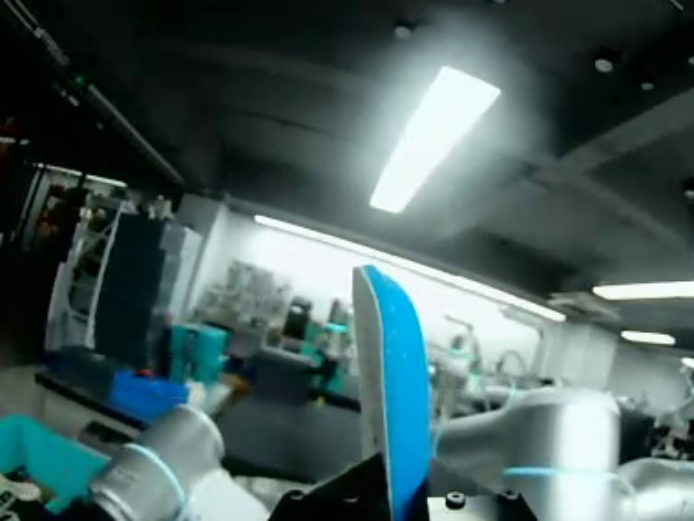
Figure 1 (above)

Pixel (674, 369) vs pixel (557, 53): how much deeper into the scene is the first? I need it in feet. About 8.7ft
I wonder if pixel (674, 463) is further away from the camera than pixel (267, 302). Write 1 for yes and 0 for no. 0
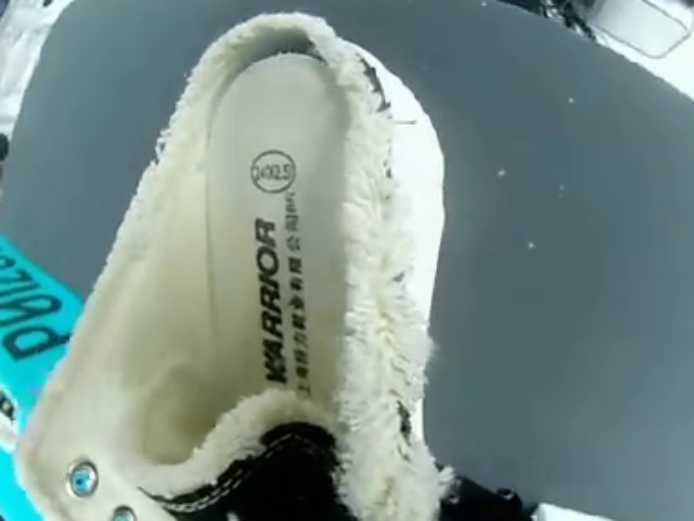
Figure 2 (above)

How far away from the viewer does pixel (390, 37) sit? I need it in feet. About 0.8ft
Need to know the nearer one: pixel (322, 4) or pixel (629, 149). Pixel (629, 149)
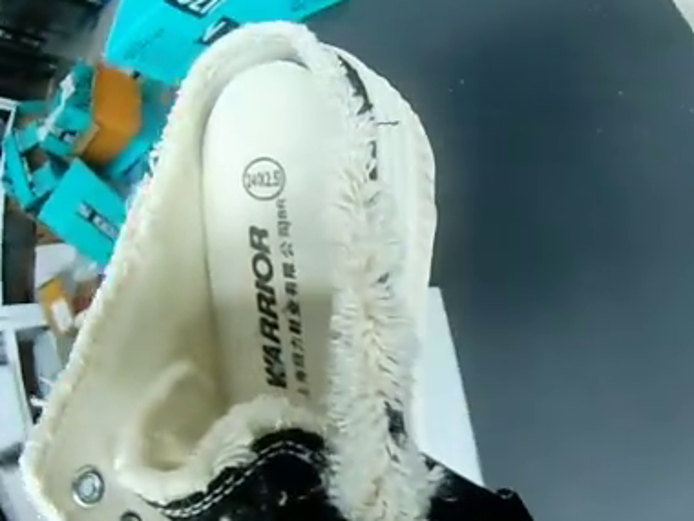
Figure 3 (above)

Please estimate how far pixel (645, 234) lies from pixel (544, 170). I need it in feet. About 0.4ft
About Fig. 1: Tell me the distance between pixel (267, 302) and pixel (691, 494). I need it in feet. About 16.8ft
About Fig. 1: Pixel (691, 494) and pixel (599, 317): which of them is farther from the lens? Pixel (599, 317)
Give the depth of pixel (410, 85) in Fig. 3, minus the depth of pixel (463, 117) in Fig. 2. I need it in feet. 0.4ft
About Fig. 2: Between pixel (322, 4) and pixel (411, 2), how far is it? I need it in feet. About 0.2ft
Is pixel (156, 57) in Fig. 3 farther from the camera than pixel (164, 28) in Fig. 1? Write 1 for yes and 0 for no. 0
